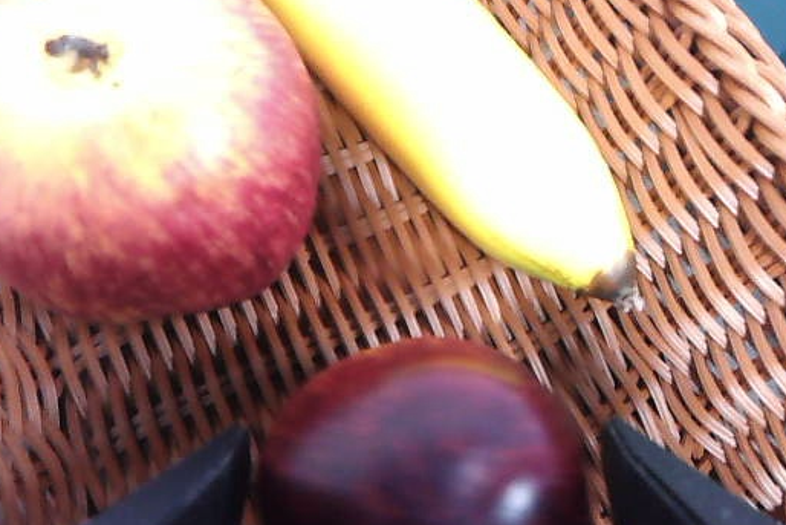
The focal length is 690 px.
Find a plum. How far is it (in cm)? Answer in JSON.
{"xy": [425, 495], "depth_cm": 10.0}
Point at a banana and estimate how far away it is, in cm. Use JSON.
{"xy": [433, 107], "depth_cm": 14.7}
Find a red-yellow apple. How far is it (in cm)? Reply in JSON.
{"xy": [120, 121], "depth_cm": 11.1}
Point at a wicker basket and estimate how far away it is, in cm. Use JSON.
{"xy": [754, 276], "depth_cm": 14.1}
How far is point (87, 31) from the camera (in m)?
0.114
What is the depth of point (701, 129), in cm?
14.4
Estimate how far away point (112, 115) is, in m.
0.111
